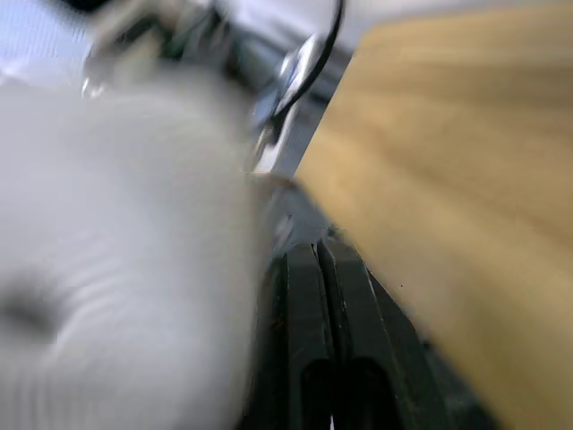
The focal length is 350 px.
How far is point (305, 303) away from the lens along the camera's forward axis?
0.216 feet

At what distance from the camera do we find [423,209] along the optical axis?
1.111 feet

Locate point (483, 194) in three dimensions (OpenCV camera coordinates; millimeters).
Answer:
(162, -14, 286)

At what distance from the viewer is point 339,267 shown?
0.073 meters

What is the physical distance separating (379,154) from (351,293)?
39.6 centimetres

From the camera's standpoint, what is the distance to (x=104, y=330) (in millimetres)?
62

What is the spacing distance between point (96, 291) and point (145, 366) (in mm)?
16

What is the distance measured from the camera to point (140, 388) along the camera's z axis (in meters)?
0.061

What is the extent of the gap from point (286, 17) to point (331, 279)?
846mm

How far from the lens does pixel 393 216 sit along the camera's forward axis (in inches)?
14.67

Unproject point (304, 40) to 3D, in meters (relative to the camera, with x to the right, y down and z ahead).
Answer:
(0.044, -0.421, 0.856)

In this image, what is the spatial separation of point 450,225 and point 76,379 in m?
0.303

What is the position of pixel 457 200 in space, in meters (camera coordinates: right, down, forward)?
(0.151, -0.010, 0.307)

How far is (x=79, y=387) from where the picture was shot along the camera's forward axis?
5.8cm

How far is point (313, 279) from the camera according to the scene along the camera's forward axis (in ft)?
0.235

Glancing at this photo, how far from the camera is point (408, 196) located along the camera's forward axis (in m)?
0.364
